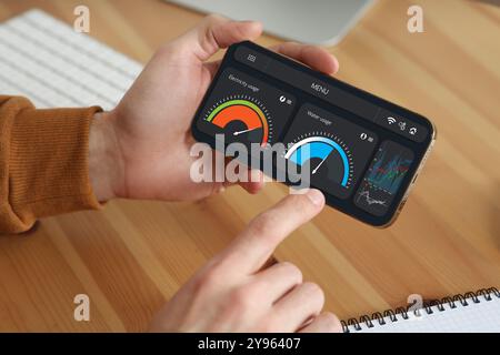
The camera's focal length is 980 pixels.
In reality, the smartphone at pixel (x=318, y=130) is 7 cm wide.
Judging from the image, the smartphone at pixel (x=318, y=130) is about 14 cm long.
